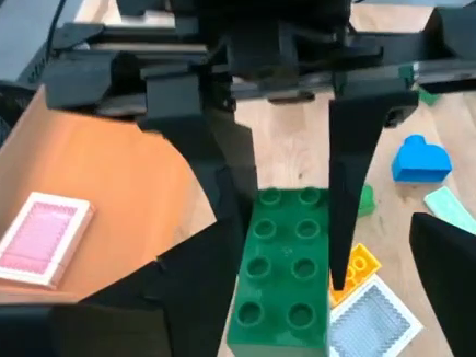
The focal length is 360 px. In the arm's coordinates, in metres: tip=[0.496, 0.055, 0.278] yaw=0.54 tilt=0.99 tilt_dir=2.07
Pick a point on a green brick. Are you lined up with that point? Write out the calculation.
Green brick: pixel (279, 322)
Where the gripper would land, going straight down: (315, 253)
Offset right in the image ~ -0.012 m
Offset up in the image ~ -0.023 m
Image right, in the arm's axes = (cos(yaw), sin(yaw)) = (cos(0.54), sin(0.54)) = (0.858, 0.514)
Image up, in the arm's axes = (-sin(yaw), cos(yaw)) = (-0.514, 0.858)
Move = offset right * image right + offset up * image up = -0.012 * (0.858, 0.514) + (-0.023) * (-0.514, 0.858) = (0.002, -0.026) m
New position = tip + move = (0.496, 0.055) + (0.002, -0.026) = (0.498, 0.029) m
Distance to move = sqrt(0.002**2 + (-0.026)**2) = 0.026 m
Lined up (within 0.02 m)? 0.026 >= 0.02, so no
